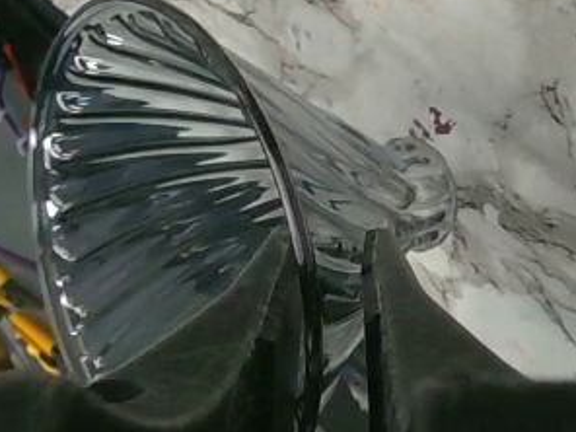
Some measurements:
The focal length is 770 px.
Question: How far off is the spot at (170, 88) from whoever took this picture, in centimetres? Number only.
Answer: 17.6

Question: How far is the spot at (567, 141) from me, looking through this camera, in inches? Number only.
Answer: 8.0

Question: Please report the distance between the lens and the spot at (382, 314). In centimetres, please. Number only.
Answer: 9.8

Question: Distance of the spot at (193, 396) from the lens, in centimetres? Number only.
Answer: 7.4

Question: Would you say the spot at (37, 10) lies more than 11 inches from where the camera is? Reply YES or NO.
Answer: YES

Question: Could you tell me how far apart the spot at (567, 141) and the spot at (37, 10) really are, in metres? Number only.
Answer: 0.360

